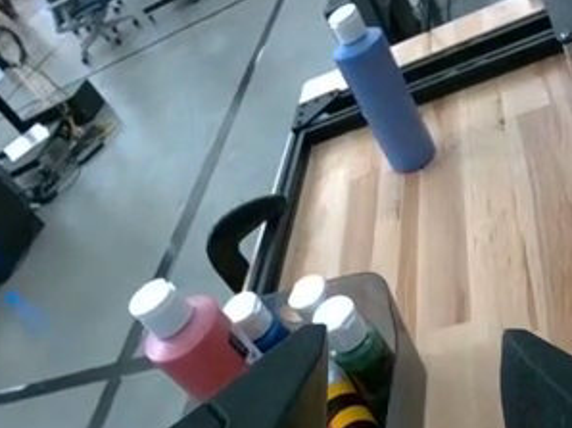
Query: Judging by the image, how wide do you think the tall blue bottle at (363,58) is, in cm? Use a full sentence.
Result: The breadth of the tall blue bottle at (363,58) is about 4.4 cm.
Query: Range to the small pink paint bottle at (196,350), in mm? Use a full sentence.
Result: From the viewpoint of this photo, the small pink paint bottle at (196,350) is 349 mm away.
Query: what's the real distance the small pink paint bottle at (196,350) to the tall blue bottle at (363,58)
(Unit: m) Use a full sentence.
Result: The distance from the small pink paint bottle at (196,350) to the tall blue bottle at (363,58) is 0.316 m.
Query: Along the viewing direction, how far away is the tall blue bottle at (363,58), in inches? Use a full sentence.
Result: Measured from the camera, the tall blue bottle at (363,58) is 21.5 in away.
